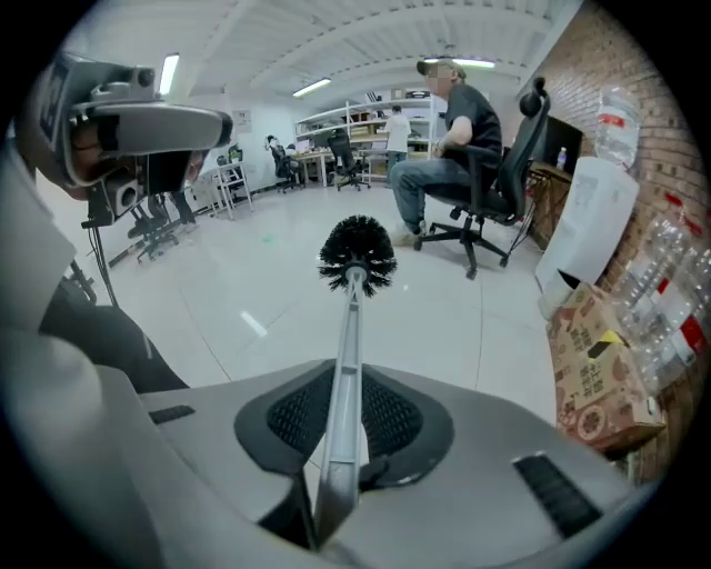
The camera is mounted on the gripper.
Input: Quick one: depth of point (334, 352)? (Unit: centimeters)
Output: 55.9 centimeters, roughly.
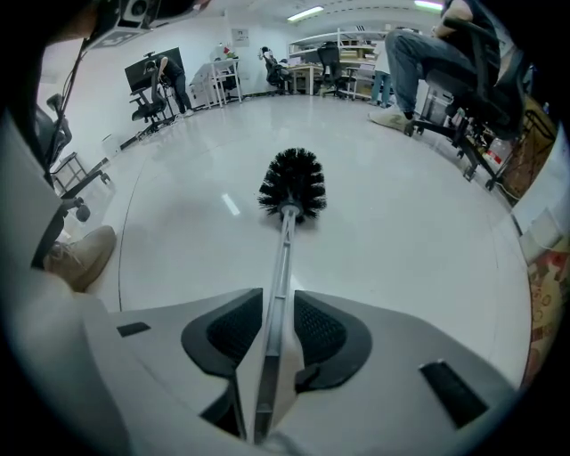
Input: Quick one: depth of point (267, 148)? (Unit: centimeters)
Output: 33.2 centimeters, roughly.
